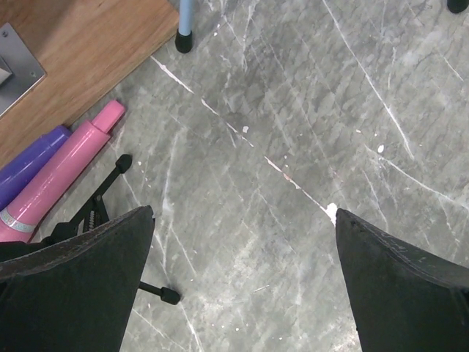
Right or left: which way to slide the gripper toward the tripod leg seen at [168, 295]?
I'm going with left.
Tell me the along-axis distance from the gripper's tips to the tripod leg seen at [168, 295]. In inches, please.
Something like 1.2 in.
